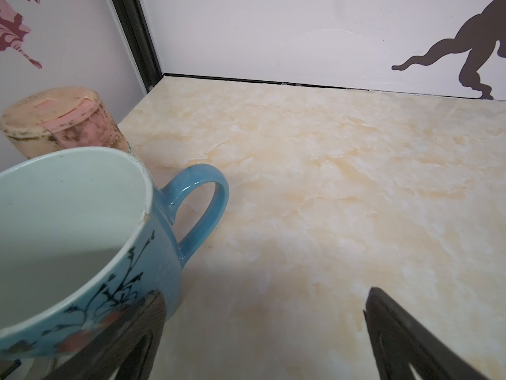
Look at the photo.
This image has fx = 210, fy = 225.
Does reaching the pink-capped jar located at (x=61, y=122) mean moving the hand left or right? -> left
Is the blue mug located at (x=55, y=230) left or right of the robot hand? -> left
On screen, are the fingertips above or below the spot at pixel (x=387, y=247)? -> below
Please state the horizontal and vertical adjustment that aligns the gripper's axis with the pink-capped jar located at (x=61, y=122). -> left: 0.10 metres / up: 0.06 metres
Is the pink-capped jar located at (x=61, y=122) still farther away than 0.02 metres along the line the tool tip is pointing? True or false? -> true
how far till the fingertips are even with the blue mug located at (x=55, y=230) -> 0.03 metres
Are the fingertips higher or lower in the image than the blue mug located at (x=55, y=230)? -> lower
